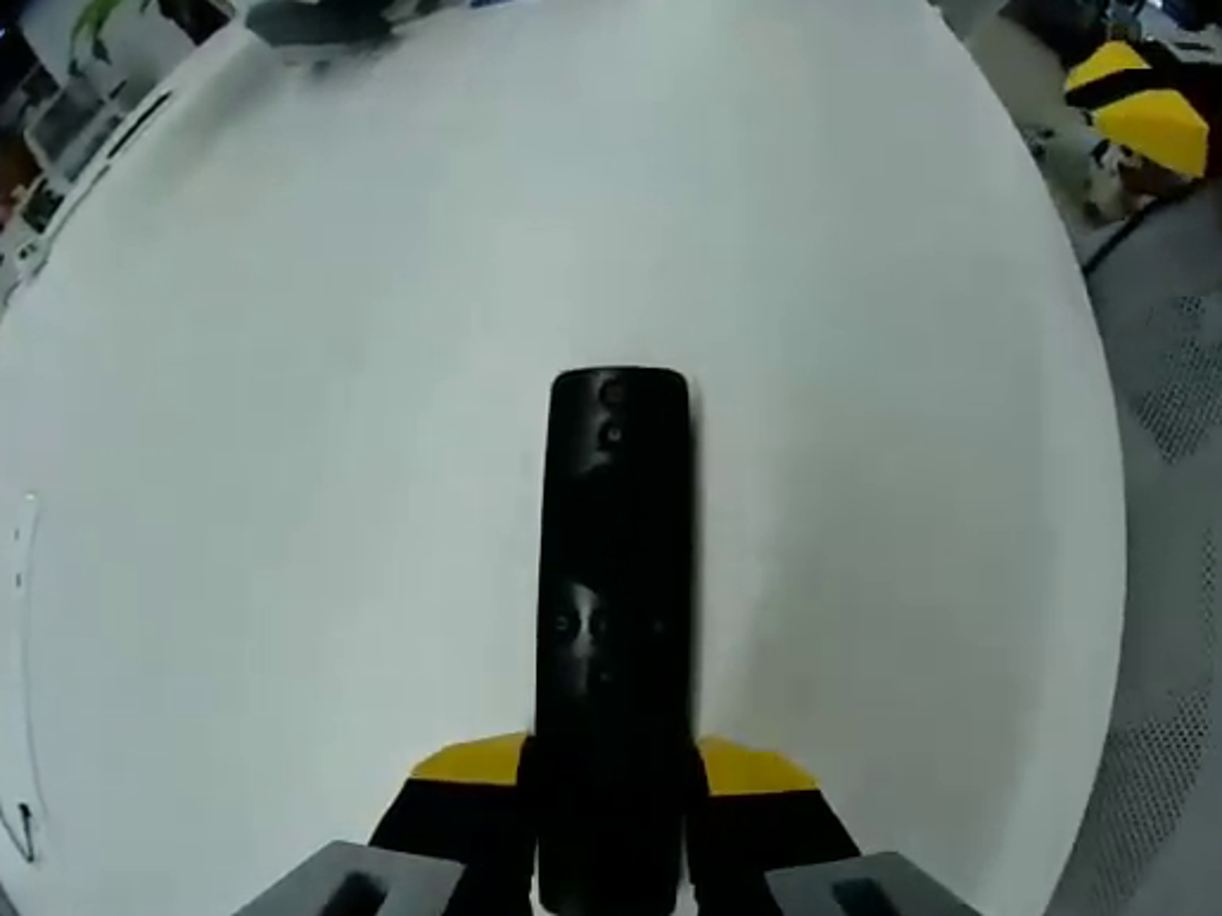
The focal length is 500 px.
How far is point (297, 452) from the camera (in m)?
0.148
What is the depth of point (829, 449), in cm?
14.1
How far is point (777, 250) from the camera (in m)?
0.158
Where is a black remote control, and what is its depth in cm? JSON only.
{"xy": [611, 746], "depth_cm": 10.2}
